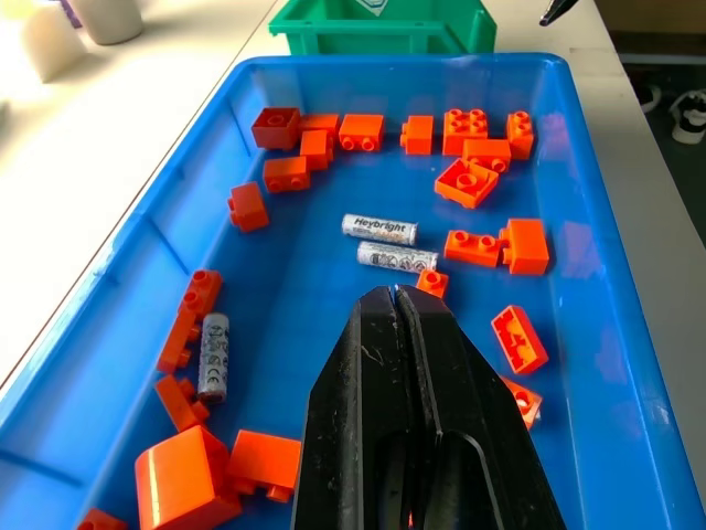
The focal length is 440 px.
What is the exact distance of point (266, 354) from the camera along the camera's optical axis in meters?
0.226

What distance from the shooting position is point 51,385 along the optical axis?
17.3cm

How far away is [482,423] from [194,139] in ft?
0.831

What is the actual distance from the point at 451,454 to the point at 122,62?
1.877 feet

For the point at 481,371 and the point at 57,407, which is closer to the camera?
the point at 481,371

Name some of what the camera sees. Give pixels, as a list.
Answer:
- green bin [375,29]

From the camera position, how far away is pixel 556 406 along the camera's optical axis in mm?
189

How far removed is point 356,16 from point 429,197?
230mm

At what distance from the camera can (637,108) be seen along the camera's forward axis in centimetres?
34.0

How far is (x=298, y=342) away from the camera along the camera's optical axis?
22.8 cm

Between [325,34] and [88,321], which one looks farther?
[325,34]

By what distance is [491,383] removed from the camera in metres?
0.067

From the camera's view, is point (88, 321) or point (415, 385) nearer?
point (415, 385)

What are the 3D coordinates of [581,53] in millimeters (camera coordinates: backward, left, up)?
(-412, -224, 205)

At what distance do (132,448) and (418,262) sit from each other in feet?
0.547

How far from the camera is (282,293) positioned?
0.250 meters

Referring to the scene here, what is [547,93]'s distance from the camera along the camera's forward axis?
0.283 m

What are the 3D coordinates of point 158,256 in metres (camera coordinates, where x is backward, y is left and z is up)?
(-0.232, 0.101, 0.006)
